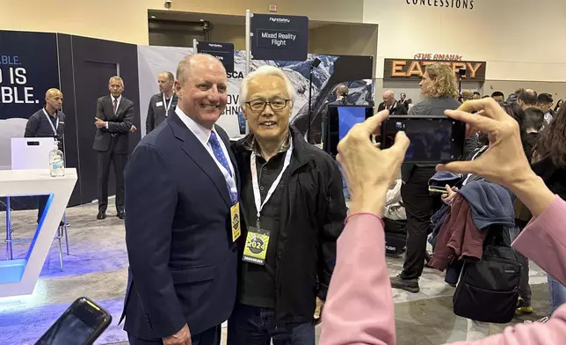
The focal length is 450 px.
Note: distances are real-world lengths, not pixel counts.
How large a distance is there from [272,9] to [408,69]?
3900 mm

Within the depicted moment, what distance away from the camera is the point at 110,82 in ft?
19.5

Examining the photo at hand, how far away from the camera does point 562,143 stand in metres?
2.03

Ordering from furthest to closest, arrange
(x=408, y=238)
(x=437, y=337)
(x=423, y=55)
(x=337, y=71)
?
(x=423, y=55) > (x=337, y=71) > (x=408, y=238) > (x=437, y=337)

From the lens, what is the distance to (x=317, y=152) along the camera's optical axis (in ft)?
5.69

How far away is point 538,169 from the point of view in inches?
84.3

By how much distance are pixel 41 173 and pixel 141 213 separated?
2602 millimetres

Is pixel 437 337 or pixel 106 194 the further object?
pixel 106 194

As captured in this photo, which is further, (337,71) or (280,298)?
(337,71)

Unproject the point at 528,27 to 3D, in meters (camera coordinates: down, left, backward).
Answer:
(-4.06, -6.90, -12.64)

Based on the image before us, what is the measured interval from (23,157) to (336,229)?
11.6 ft

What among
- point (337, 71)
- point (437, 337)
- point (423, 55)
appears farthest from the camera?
point (423, 55)

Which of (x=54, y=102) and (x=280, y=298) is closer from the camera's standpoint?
(x=280, y=298)

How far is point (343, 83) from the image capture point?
959 cm

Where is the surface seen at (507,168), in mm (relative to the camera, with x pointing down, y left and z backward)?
(-7, -382, -766)

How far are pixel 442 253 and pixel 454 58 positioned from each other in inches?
422

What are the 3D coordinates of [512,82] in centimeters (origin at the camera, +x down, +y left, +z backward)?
(-254, -648, -1270)

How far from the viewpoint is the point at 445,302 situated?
346 centimetres

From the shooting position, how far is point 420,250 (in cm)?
356

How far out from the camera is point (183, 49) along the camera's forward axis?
7824 mm

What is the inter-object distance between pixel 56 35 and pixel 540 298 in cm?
631

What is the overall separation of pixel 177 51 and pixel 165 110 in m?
2.15

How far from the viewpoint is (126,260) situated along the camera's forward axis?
4.33m
